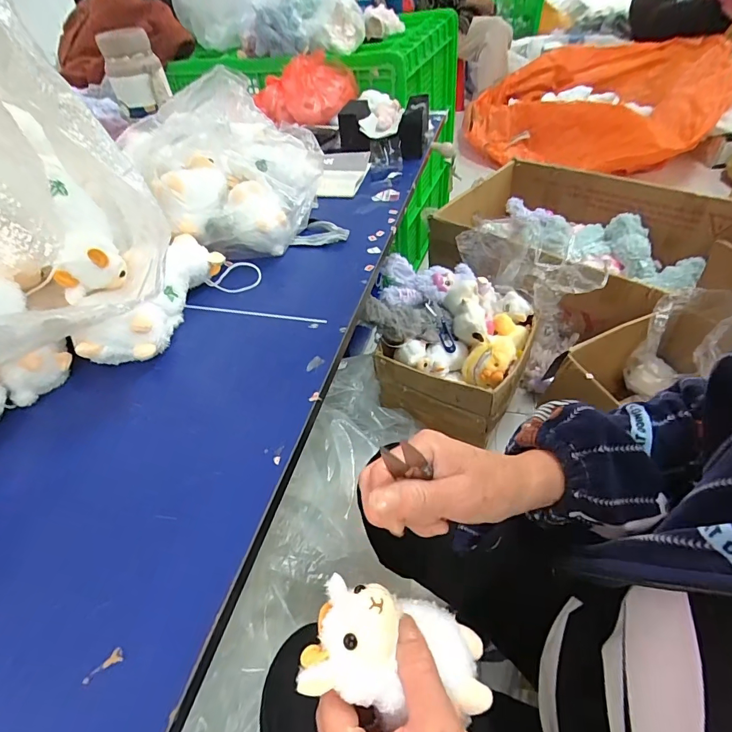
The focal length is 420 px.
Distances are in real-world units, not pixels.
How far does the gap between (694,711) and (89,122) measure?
49.5 centimetres

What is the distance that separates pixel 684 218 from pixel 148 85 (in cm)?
128.1

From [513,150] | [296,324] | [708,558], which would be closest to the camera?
[708,558]

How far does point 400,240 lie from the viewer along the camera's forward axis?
1325 mm

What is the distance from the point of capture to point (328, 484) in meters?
0.62

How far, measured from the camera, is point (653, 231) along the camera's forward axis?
117.0 centimetres

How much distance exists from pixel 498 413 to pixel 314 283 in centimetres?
46.9

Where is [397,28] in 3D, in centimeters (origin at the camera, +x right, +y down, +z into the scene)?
(7.9, -83.9, 103.9)

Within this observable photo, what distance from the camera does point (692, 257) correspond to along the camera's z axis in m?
1.15

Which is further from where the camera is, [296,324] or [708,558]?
[296,324]

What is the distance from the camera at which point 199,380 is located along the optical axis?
405mm

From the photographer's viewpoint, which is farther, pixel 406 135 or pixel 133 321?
pixel 406 135

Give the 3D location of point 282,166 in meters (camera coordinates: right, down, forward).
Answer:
(-0.110, -0.263, 0.553)

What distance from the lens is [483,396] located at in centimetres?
76.2

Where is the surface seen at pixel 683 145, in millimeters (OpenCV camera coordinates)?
(1274, -884, 1676)

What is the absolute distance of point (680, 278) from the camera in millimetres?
1130

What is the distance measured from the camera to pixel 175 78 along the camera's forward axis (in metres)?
1.02

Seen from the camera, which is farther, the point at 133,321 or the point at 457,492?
the point at 133,321

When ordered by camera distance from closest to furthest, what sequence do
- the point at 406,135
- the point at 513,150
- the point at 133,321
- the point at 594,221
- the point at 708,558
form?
the point at 708,558, the point at 133,321, the point at 406,135, the point at 594,221, the point at 513,150

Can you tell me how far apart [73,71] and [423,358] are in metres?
1.13

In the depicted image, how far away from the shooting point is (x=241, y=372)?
1.352 ft

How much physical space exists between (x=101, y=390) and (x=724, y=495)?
483mm

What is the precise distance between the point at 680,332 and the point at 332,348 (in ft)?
2.50
